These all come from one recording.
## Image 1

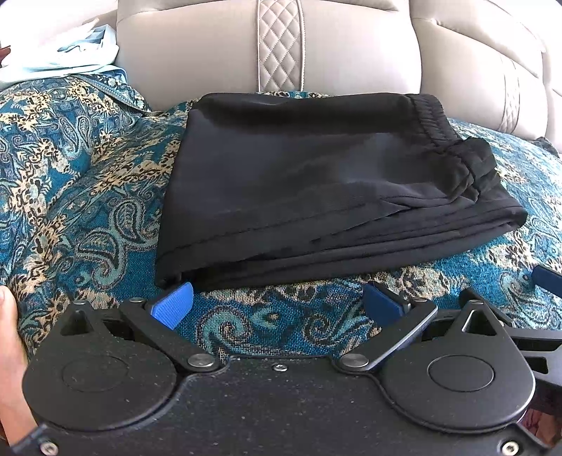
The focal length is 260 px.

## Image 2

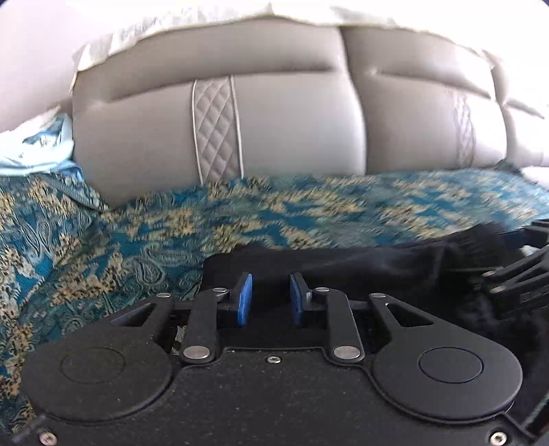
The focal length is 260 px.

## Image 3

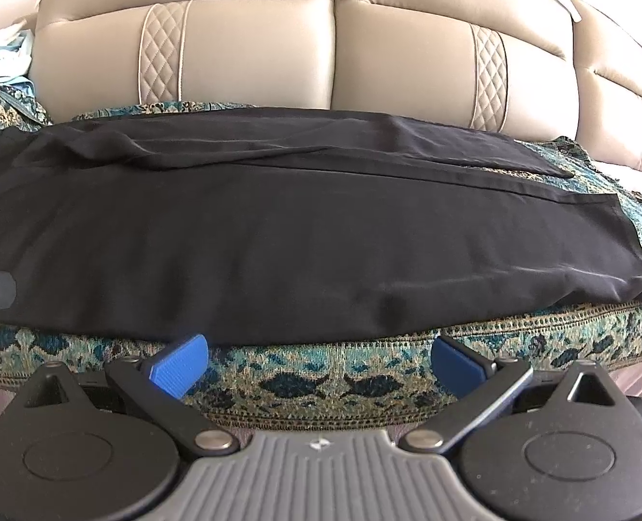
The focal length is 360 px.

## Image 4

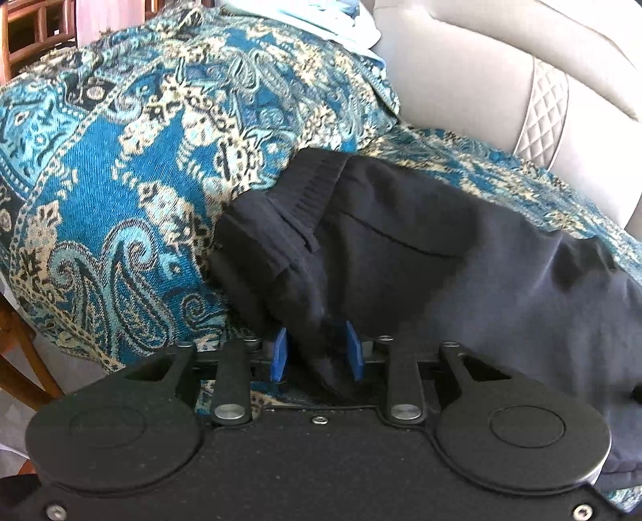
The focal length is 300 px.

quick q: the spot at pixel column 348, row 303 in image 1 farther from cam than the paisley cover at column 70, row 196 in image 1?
no

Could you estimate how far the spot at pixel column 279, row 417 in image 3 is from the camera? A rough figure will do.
218mm

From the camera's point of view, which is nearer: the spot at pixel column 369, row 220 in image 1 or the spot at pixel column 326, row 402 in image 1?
the spot at pixel column 326, row 402 in image 1

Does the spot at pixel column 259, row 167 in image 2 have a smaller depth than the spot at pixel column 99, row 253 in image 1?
no

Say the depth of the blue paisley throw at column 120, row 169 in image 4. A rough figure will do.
134mm

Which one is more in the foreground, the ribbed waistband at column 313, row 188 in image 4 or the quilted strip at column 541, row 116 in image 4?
the ribbed waistband

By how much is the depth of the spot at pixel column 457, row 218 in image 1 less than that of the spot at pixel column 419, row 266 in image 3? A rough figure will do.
76mm

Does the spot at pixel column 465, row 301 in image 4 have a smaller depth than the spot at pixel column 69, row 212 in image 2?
yes

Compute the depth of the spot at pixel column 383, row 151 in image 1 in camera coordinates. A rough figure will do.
224mm

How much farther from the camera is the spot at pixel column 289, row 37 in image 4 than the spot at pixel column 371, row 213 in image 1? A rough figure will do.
159mm

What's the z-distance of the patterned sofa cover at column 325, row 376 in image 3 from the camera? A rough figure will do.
215mm

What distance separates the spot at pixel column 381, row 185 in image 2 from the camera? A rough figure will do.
423mm

